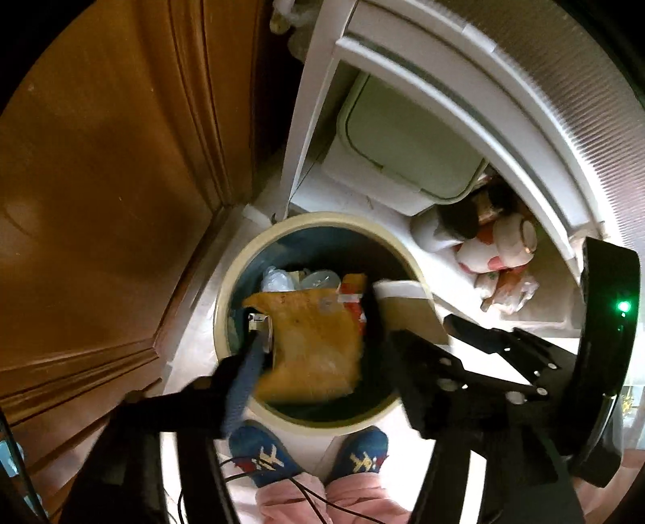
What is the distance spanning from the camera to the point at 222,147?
0.214 metres

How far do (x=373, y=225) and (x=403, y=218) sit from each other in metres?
0.182

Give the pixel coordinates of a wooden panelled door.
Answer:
(105, 193)

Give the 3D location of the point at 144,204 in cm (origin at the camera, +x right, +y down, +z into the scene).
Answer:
(-13.3, -5.2, 14.9)

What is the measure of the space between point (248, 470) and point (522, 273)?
0.638 metres

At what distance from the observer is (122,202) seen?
0.396 ft

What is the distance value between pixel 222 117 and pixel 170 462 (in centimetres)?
64.7

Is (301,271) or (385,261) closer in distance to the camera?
(385,261)

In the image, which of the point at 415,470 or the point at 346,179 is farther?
the point at 415,470

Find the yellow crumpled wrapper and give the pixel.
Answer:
(315,343)

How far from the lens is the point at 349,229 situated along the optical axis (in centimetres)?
27.1

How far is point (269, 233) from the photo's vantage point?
0.232 m

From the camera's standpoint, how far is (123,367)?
0.632 feet

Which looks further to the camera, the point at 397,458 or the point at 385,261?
the point at 397,458

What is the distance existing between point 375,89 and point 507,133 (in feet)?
0.482

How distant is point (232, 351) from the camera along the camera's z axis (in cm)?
22.6

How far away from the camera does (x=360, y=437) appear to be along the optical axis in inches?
17.20

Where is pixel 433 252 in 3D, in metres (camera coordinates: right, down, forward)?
(0.202, -0.037, 0.415)

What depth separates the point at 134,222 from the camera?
5.69 inches
